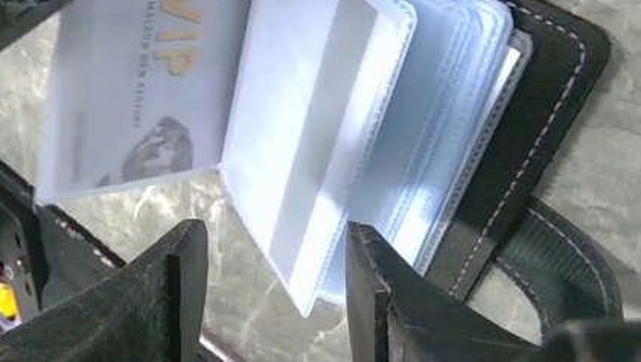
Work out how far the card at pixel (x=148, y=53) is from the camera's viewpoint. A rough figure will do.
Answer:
~16 cm.
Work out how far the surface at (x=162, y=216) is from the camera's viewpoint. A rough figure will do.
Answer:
~27 cm.
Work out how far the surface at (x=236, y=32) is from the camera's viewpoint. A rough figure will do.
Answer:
~18 cm.
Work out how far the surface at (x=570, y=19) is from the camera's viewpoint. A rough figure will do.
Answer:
~13 cm.
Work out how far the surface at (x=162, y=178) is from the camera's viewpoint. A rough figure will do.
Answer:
~19 cm.
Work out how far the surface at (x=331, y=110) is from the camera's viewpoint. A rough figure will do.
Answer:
~15 cm.
